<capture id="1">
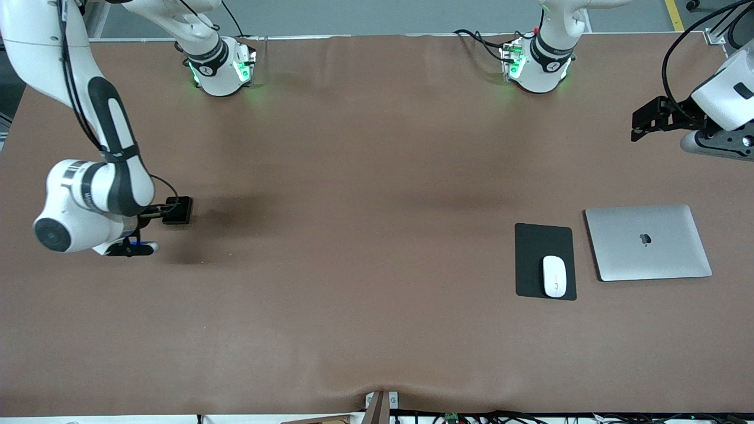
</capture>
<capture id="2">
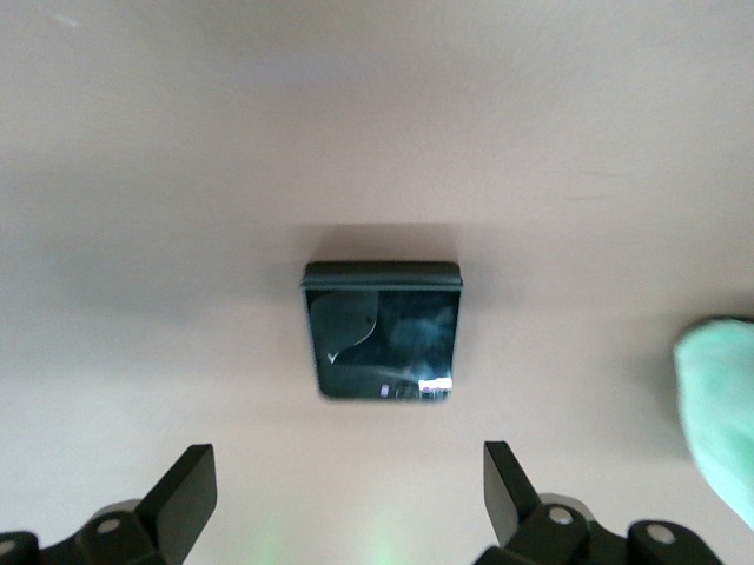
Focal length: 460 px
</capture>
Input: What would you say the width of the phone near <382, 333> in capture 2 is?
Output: 6.9 cm
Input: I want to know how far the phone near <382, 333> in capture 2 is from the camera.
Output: 21.8 cm
